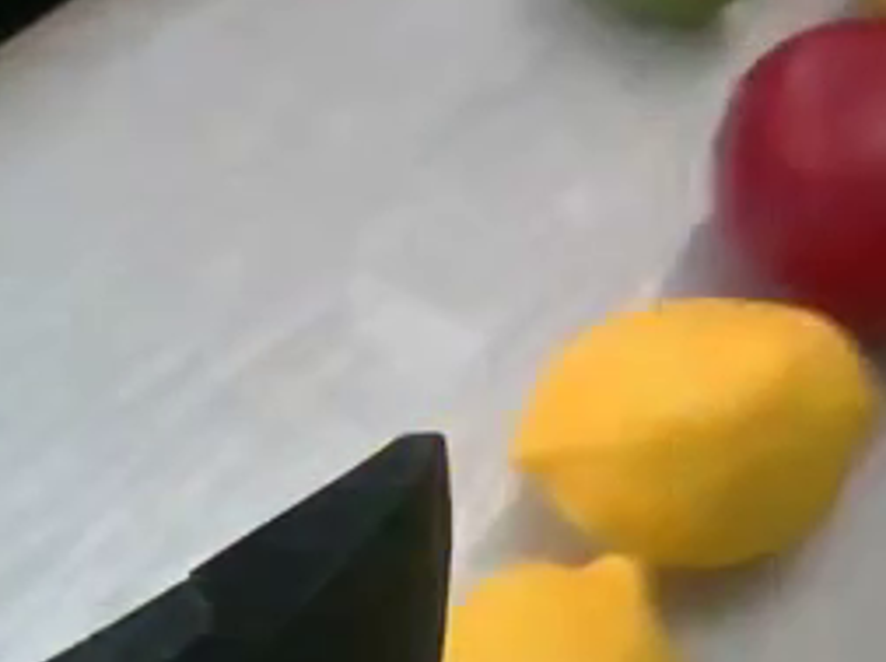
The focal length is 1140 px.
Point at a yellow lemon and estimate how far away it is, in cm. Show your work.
Pixel: (705, 404)
Endpoints: (562, 351), (835, 494)
Size in the image = sqrt((835 - 562)**2 + (494 - 351)**2) = 308 px
True size ~ 5.8 cm
Distance = focal length * true size / size in the image = 1140 * 5.8 / 308 = 21.5 cm
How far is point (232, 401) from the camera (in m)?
0.236
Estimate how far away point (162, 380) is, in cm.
23.7
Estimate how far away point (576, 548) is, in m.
0.228
